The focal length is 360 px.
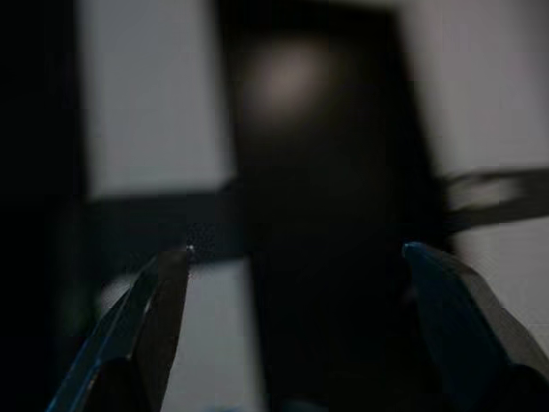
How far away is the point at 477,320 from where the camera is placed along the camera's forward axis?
7.3 centimetres

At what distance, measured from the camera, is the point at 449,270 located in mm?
87

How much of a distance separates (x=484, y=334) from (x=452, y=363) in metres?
0.014

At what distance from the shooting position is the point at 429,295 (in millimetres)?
93

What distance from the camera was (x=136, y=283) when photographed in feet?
0.273

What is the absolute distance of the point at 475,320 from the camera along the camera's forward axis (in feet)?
0.240

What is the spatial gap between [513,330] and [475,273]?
0.066 feet

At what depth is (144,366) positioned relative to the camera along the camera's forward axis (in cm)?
7.0

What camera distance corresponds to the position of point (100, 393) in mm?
61

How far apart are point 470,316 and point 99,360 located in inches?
2.88

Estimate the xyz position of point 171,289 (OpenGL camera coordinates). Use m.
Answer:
(-0.025, -0.021, -0.088)

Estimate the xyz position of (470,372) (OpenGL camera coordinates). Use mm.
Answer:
(40, -34, -74)

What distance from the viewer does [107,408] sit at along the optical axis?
0.063 meters

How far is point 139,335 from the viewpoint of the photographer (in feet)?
0.233

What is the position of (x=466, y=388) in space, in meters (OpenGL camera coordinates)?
(0.040, -0.038, -0.075)
